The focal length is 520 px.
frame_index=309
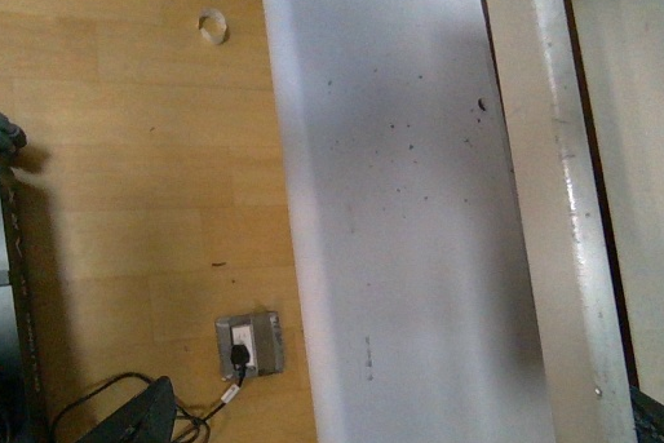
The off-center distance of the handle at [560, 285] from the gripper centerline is three centimetres right.
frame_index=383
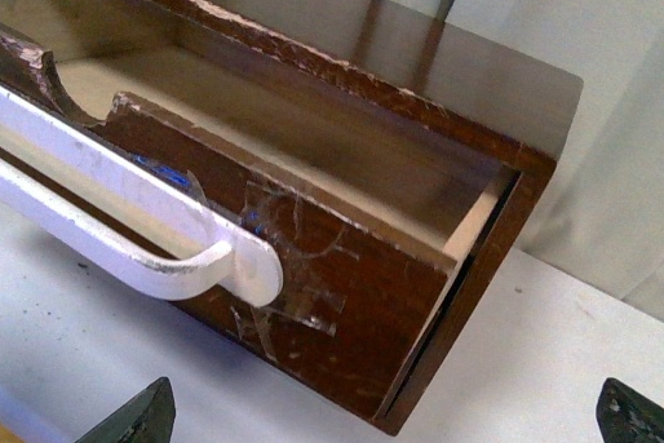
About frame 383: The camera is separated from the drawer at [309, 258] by eighteen centimetres.
